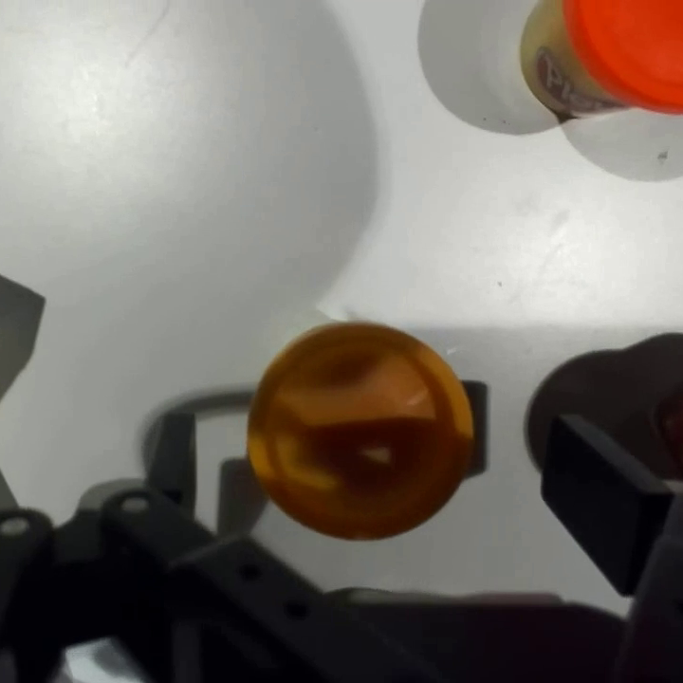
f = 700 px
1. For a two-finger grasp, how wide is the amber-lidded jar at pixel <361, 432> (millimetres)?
52 millimetres
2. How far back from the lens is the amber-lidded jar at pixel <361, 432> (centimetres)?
16.5 centimetres
